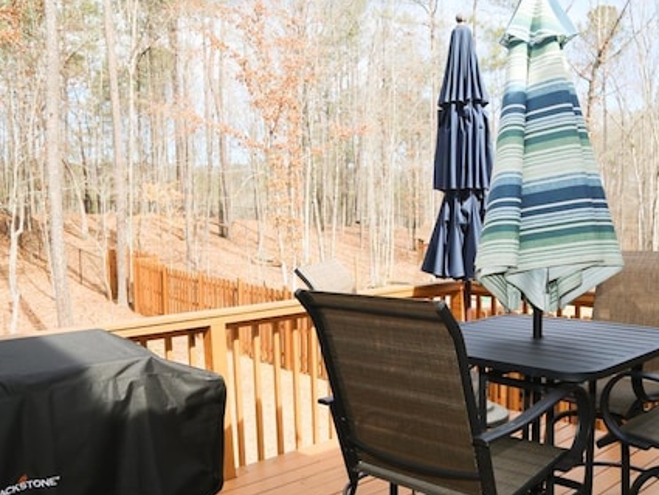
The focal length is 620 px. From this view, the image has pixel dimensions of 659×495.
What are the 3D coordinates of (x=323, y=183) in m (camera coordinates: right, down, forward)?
(-0.15, -1.71, 16.96)

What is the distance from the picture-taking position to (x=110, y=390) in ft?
7.55

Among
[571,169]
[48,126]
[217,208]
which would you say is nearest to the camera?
[571,169]

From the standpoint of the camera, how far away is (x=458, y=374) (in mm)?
1512

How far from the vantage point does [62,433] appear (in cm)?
218

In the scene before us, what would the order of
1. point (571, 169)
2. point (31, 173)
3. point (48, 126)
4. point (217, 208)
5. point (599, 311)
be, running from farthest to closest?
point (217, 208)
point (31, 173)
point (48, 126)
point (599, 311)
point (571, 169)

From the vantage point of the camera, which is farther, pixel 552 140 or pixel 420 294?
pixel 420 294

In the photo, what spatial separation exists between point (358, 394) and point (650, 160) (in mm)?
20696

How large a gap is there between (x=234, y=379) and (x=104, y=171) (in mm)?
13367

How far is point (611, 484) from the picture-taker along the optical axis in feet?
10.1

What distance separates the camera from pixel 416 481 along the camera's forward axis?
5.70 feet

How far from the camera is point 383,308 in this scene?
157 centimetres

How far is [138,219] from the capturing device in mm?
15018

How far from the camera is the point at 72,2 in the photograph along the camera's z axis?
1272 centimetres

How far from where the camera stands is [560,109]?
2273mm

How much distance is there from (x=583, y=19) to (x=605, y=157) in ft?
20.2

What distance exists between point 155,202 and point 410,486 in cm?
1456

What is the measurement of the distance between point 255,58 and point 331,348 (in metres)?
12.1

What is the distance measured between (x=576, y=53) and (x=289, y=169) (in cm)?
875

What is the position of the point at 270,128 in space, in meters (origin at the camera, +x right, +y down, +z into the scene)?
(-1.20, -2.47, 13.18)

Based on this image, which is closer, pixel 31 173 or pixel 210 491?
pixel 210 491

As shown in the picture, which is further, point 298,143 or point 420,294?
point 298,143

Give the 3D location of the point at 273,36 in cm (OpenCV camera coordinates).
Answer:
(-112, -430, 1305)
